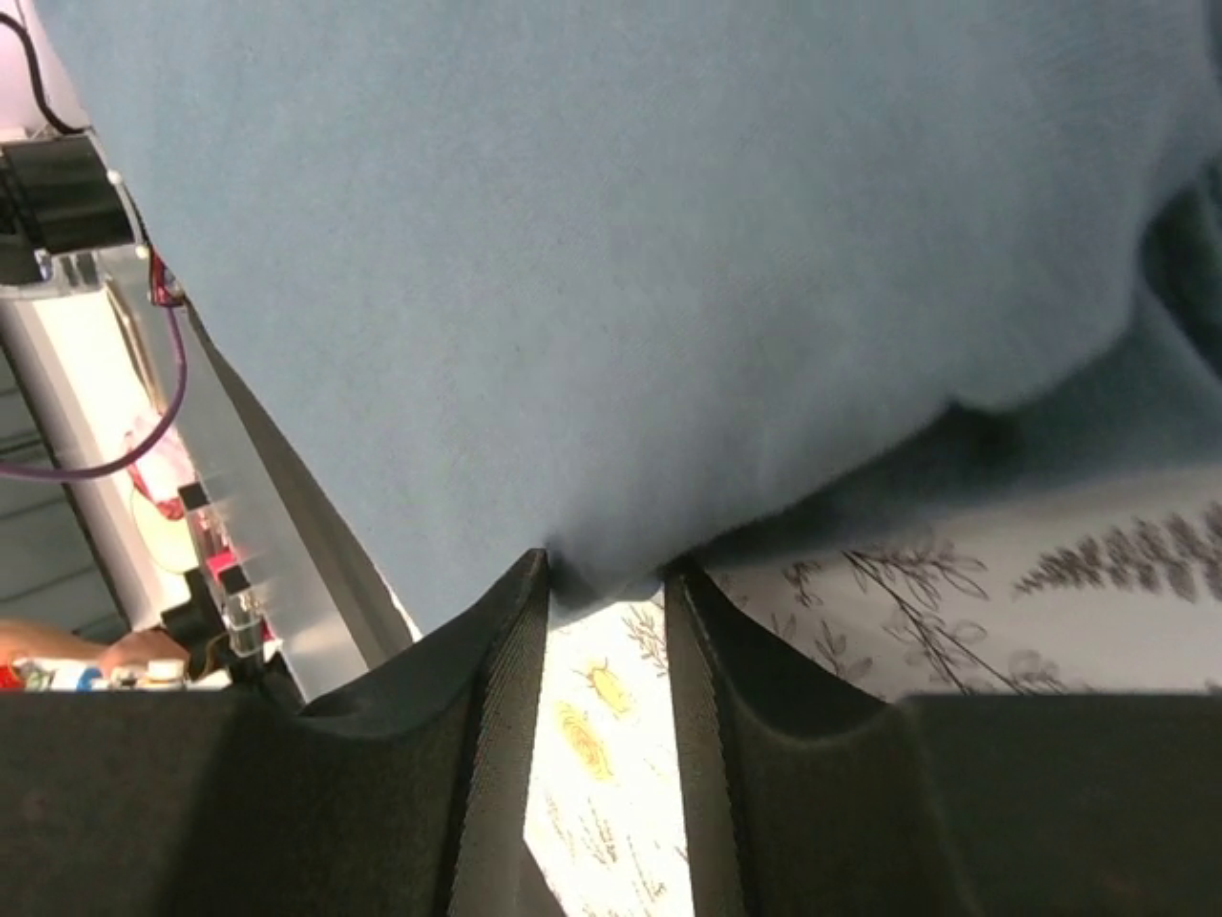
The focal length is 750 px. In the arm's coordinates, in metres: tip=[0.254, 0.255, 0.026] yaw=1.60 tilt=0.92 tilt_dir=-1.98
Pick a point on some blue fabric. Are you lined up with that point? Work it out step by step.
Blue fabric: pixel (600, 281)
Going straight down, the gripper lands at: (604, 563)
Error right in the image ≈ 0.006 m
Error up in the image ≈ 0.059 m
Image right, in the arm's axes = (cos(yaw), sin(yaw)) = (cos(1.60), sin(1.60)) = (-0.029, 1.000)
Image up, in the arm's axes = (-sin(yaw), cos(yaw)) = (-1.000, -0.029)
Move = error right * image right + error up * image up = 0.006 * (-0.029, 1.000) + 0.059 * (-1.000, -0.029) = (-0.059, 0.004) m
New position = tip + move = (0.254, 0.255) + (-0.059, 0.004) = (0.195, 0.259) m
Length of the move = sqrt((-0.059)^2 + 0.004^2) = 0.059 m
Lined up (within 0.02 m)? 0.059 >= 0.02, so no
